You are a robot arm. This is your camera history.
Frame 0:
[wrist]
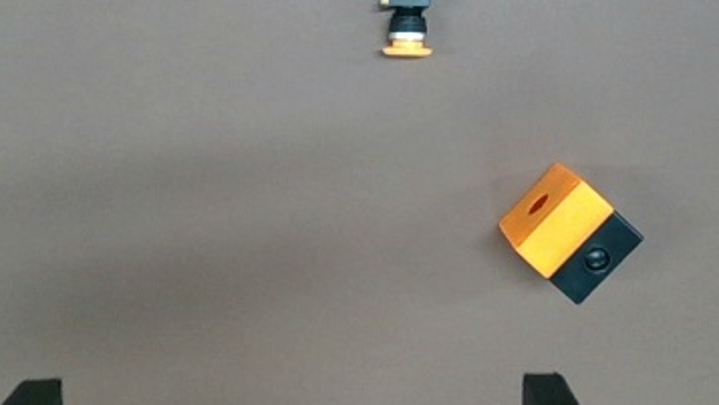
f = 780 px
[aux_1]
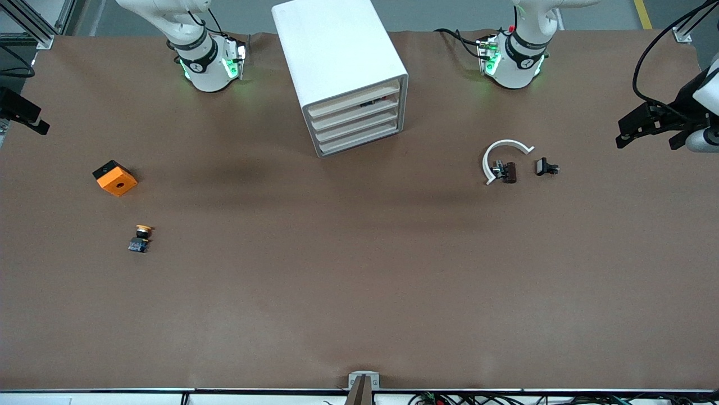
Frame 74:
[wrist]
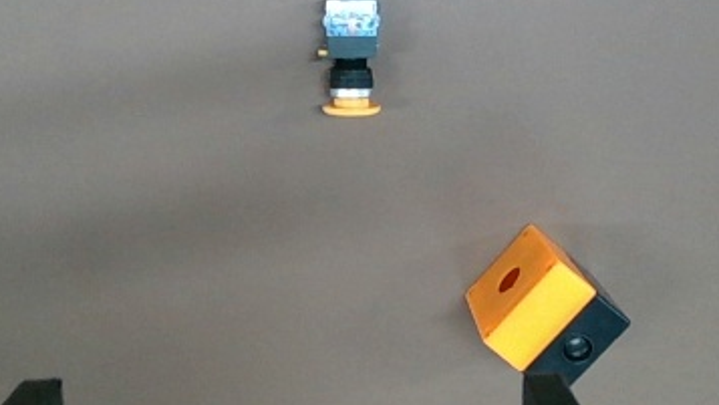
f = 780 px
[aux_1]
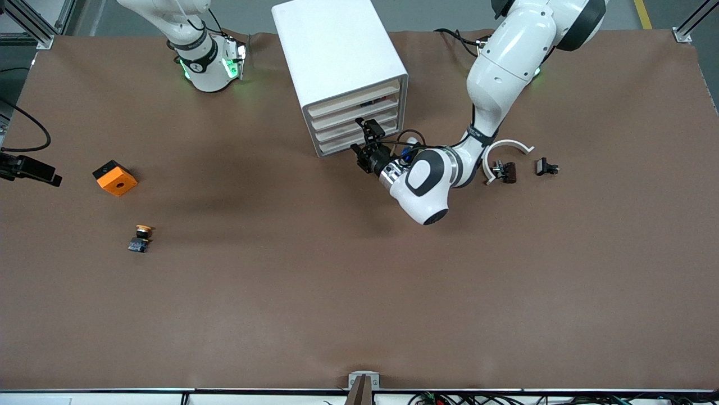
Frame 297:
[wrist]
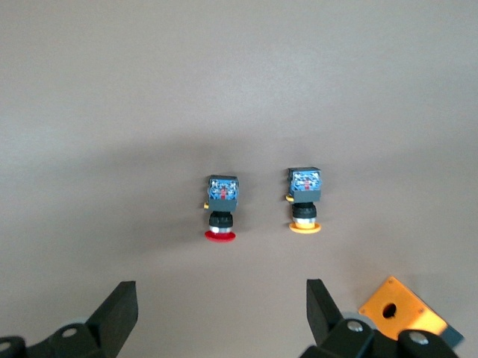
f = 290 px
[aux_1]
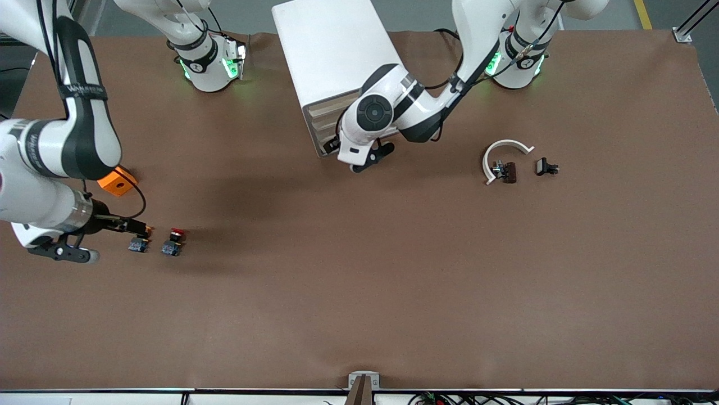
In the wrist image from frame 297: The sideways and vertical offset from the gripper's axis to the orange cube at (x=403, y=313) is 21.0 centimetres to the right and 12.3 centimetres down.
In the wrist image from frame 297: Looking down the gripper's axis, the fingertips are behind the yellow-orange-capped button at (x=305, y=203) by 18.3 centimetres.
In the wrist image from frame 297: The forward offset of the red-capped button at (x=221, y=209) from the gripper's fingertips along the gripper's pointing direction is 17.7 centimetres.
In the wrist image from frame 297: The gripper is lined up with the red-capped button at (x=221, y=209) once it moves 1.0 centimetres to the left and 0.4 centimetres up.
